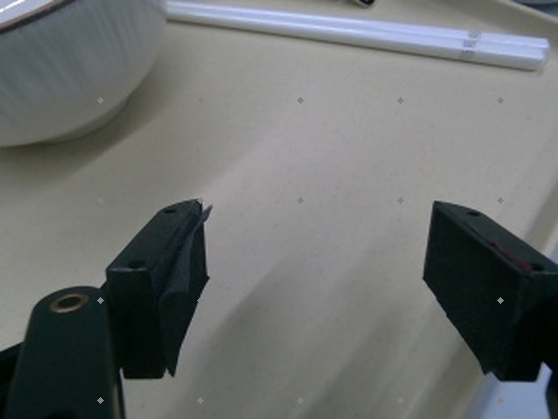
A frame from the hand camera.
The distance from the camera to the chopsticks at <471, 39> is 21 centimetres.
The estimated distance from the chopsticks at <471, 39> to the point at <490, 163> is 8 centimetres.
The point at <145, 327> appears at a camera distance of 7 centimetres.
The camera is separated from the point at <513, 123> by 19 centimetres.
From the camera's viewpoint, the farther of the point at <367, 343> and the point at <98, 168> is the point at <98, 168>.
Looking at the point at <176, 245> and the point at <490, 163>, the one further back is the point at <490, 163>.
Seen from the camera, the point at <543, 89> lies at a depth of 20 centimetres.
